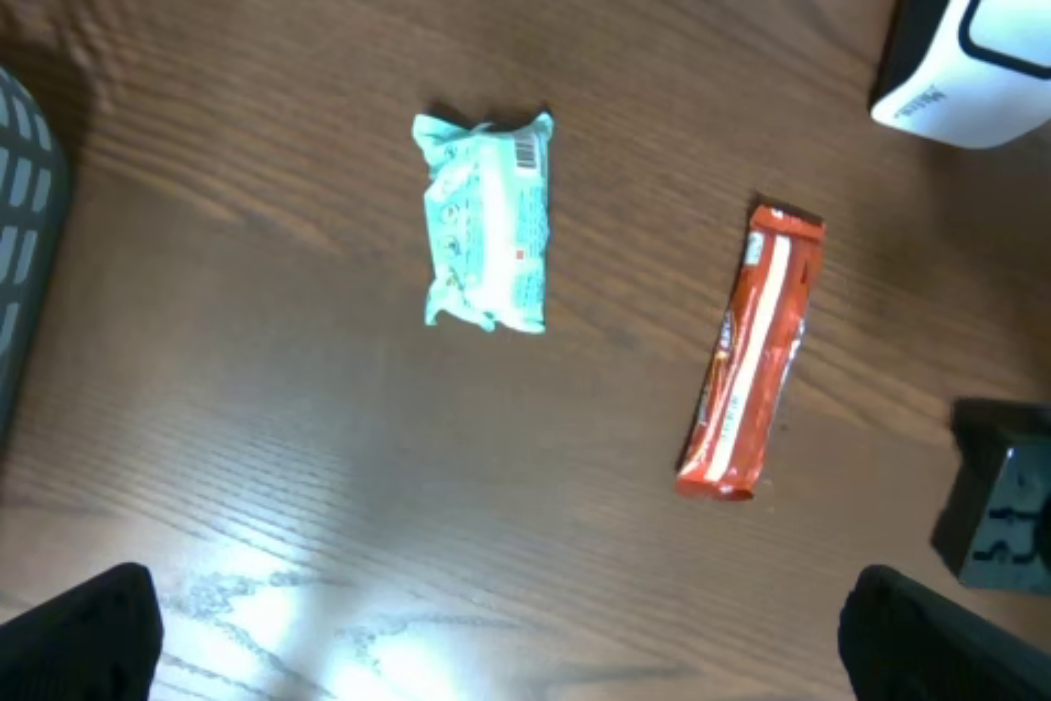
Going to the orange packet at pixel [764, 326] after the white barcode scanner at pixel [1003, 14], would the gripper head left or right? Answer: left
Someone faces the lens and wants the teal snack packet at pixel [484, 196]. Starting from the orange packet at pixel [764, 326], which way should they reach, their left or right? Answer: right
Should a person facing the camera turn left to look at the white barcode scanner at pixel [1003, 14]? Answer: yes
